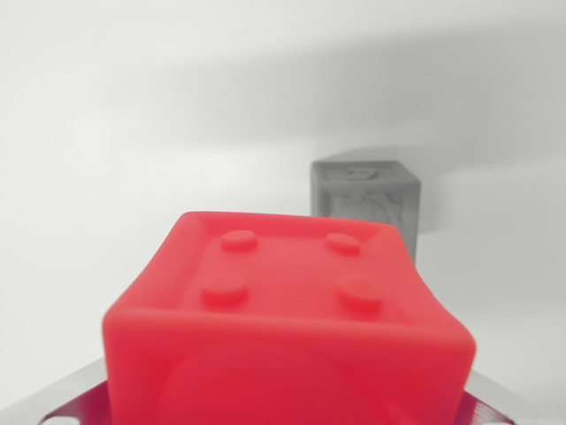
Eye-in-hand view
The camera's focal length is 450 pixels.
What is the true 3D distance from the surface at [344, 205] to the surface at [135, 153]? -> Roughly 5.4 inches
Give me the range from the camera to the surface at [510, 345]. -> Roughly 12.6 inches
Depth estimate for the surface at [1, 197], please. -> Roughly 11.5 inches
Quick one: the surface at [135, 153] nearer the lens than the surface at [178, 365]? Reply YES or NO. -> NO
What depth would a depth sensor at the camera report for the surface at [467, 251]? -> Roughly 11.8 inches
Find the depth of the surface at [344, 205]. -> Roughly 9.4 inches
